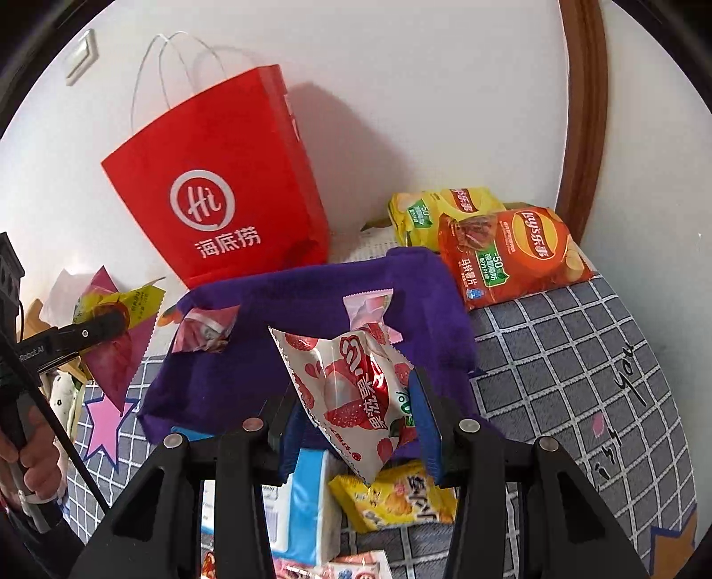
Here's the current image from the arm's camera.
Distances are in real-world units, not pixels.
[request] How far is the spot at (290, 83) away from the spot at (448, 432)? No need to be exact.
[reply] approximately 40cm
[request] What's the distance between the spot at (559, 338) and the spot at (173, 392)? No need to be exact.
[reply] approximately 45cm
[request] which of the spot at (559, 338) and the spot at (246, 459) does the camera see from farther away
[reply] the spot at (559, 338)
